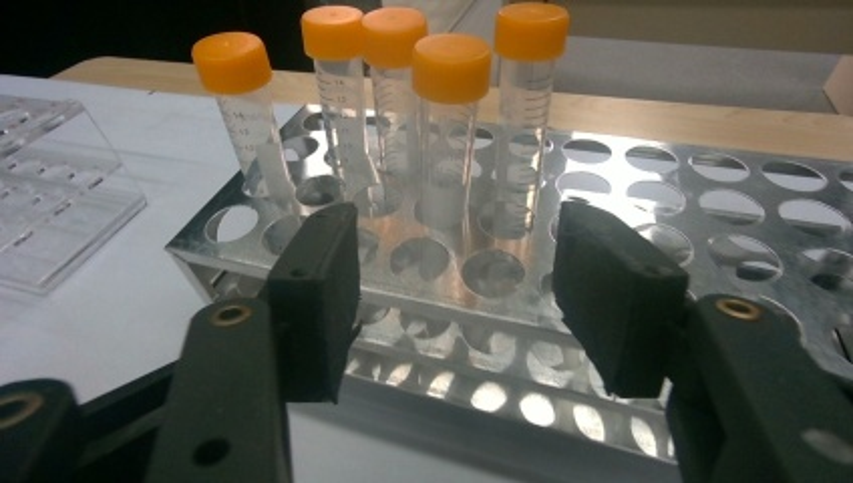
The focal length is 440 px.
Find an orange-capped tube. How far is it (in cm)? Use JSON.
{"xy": [230, 55], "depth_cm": 12.5}
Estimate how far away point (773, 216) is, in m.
0.138
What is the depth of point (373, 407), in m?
0.181
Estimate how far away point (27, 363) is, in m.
0.204
